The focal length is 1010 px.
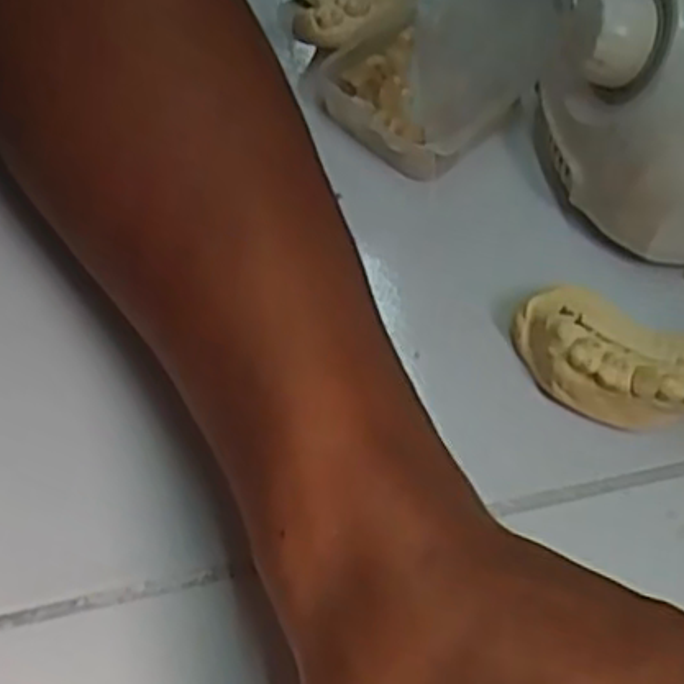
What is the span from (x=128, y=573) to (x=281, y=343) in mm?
80

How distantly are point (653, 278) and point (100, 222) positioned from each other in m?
0.163

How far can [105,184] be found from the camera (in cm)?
26.5

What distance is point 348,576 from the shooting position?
206 millimetres

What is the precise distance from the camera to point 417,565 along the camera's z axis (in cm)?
20.5

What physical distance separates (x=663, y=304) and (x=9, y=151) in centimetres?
19.7

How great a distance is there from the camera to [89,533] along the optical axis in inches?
10.81

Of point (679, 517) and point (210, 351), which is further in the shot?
point (679, 517)

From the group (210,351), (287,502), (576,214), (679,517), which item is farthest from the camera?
(576,214)

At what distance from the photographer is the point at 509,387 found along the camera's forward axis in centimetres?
29.2

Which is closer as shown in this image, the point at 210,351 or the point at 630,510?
the point at 210,351

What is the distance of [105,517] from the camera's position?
0.907 ft

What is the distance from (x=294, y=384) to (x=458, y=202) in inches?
4.65

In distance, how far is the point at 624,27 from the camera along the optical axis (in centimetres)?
27.1

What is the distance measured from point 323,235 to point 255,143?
3.2 centimetres

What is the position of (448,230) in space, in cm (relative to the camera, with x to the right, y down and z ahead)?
(3.4, -3.5, 31.7)

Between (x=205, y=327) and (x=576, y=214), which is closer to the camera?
(x=205, y=327)

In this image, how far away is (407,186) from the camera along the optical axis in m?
0.325

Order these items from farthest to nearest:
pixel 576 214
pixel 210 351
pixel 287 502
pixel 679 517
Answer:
pixel 576 214 > pixel 679 517 > pixel 210 351 > pixel 287 502

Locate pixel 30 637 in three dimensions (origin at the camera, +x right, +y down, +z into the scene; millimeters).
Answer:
(-77, 73, 263)

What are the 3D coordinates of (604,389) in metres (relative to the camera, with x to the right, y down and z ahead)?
(0.071, 0.013, 0.273)

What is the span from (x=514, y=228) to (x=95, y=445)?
0.462ft

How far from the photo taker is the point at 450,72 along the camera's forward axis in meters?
0.335
